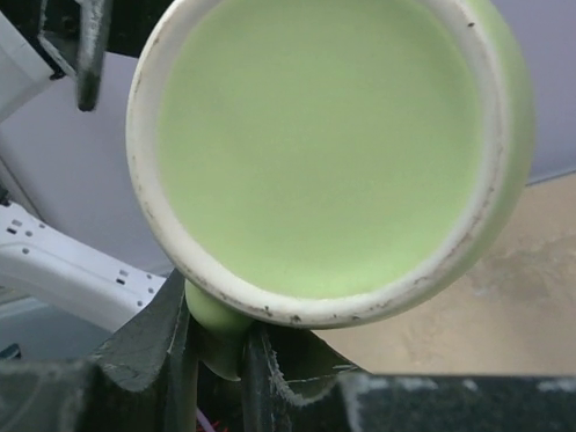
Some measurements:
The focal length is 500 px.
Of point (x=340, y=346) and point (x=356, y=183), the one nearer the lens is point (x=356, y=183).
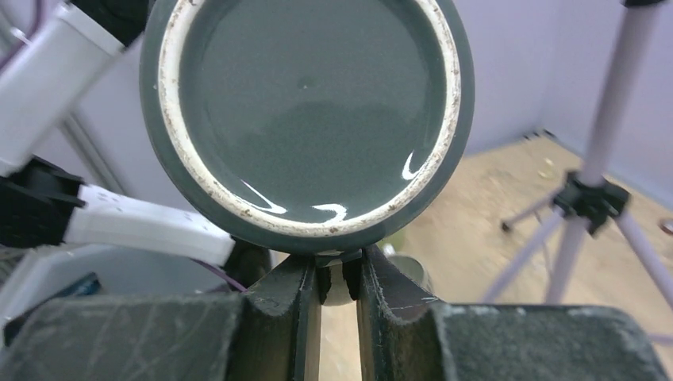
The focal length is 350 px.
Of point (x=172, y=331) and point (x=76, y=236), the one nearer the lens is point (x=172, y=331).
